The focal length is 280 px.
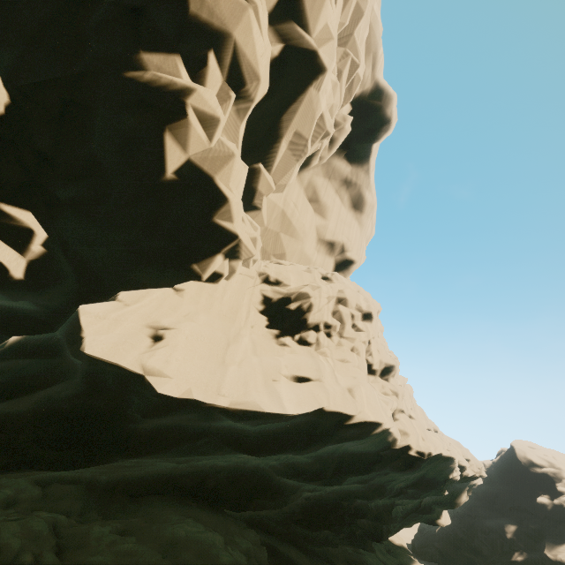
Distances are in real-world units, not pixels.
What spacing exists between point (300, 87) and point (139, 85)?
7.88 m

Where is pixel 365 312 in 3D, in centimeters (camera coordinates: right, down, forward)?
(411, 146, 1391)

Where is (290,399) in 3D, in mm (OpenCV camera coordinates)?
(158, 2467, 5957)

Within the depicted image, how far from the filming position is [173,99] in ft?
29.4

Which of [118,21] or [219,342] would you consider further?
[118,21]

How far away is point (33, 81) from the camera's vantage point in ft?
27.9

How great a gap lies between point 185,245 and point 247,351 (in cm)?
462

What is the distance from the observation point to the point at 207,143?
10.1m

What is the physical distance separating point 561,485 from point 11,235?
71717 mm

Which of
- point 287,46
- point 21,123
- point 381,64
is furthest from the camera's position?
point 381,64

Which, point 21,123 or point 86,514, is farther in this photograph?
point 86,514

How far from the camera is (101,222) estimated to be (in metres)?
9.75

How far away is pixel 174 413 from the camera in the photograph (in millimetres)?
5234

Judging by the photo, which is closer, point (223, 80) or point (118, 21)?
point (118, 21)

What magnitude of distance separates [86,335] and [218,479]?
36.5 ft

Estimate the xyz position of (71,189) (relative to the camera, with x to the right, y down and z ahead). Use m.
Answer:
(-6.94, -3.06, 9.27)

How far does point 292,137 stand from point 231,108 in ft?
14.9

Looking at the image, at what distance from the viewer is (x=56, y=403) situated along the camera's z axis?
515 cm

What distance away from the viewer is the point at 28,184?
8.23m

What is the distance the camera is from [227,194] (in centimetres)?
1041

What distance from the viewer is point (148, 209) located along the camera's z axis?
974 centimetres

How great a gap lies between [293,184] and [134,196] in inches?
509

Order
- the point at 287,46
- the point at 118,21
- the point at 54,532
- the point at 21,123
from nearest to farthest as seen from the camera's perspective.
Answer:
the point at 21,123 < the point at 118,21 < the point at 54,532 < the point at 287,46
